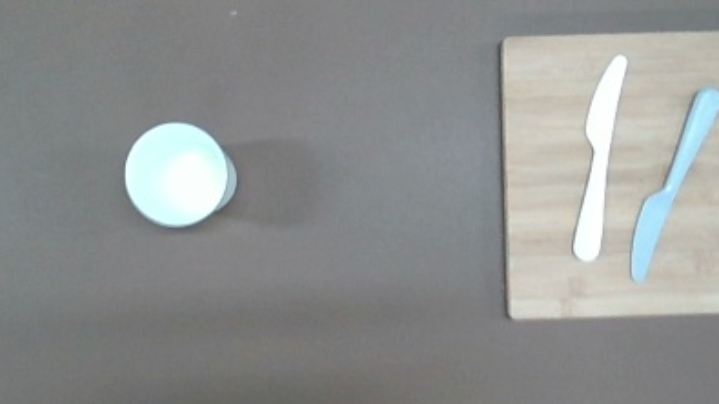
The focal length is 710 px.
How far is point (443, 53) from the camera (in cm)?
59.9
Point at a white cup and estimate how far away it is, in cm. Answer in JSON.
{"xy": [181, 175], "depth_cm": 52.8}
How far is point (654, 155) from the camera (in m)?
0.597
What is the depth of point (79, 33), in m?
0.598
